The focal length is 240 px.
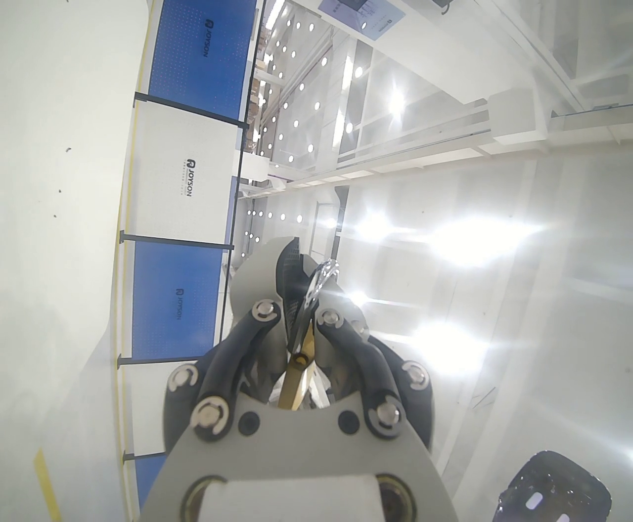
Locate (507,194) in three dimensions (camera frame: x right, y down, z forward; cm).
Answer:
(313.0, -104.4, 354.5)

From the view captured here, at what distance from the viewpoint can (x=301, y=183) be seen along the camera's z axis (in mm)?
6964

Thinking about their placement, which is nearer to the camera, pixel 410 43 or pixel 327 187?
pixel 410 43

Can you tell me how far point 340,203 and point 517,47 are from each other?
4.270 meters

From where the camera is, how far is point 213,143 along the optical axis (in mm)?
2643

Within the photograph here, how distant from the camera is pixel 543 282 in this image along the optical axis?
3047mm

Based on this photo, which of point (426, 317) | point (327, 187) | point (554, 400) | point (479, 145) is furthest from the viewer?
point (327, 187)

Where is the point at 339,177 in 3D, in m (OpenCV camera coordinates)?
(0.805, -2.133, 6.053)

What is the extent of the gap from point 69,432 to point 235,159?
2864mm

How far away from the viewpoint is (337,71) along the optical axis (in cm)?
548.4

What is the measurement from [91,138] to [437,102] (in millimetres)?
5520

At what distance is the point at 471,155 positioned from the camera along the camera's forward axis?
3.939m

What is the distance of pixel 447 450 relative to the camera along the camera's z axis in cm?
371.7

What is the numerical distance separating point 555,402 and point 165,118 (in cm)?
577.5

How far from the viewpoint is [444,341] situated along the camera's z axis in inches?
156.62

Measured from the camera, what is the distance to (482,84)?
2851mm

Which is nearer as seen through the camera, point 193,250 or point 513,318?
point 193,250

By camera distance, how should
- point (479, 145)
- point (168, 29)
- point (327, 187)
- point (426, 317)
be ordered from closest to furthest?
point (168, 29) → point (479, 145) → point (426, 317) → point (327, 187)

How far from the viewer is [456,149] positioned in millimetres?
3787

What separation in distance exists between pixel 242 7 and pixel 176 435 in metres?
3.720

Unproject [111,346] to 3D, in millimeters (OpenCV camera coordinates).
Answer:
(-2161, 948, 2488)

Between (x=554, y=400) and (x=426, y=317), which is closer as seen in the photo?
(x=554, y=400)

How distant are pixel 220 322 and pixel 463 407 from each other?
3.999m
